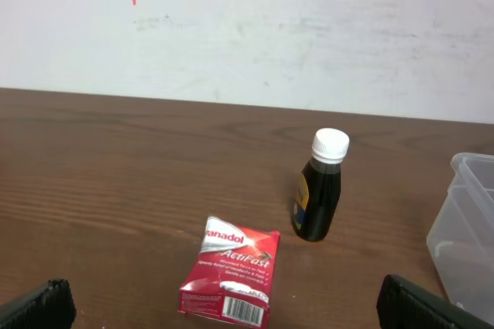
Making a two-panel strip of the red Panadol packet at 226,289 and the bottle at 320,183 arranged as they are in the photo, which panel goes on the right, the red Panadol packet at 226,289 or the bottle at 320,183?

The bottle

Once the image is turned upside down by a half-turn rotation, is the red Panadol packet at 226,289 on the left or right of the bottle at 320,183?

Right

